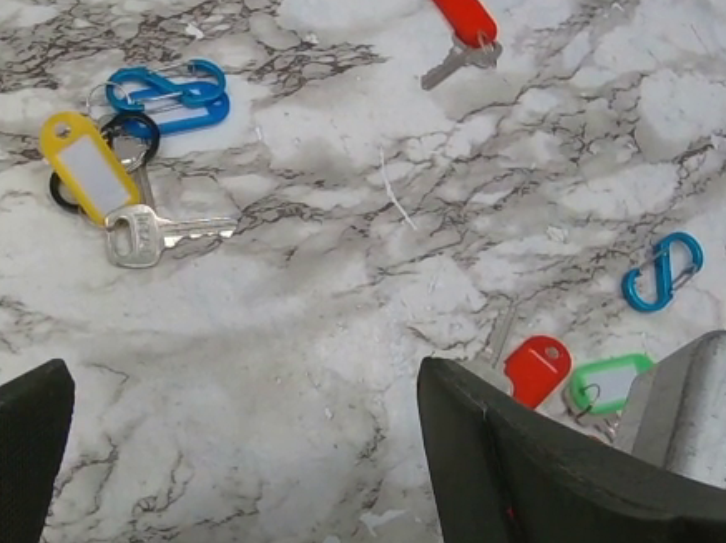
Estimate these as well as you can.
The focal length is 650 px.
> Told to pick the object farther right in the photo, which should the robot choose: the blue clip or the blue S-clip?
The blue S-clip
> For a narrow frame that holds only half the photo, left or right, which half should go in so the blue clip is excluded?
Right
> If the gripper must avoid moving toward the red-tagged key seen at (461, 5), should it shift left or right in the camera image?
Left
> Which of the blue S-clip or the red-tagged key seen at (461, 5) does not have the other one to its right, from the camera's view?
The blue S-clip
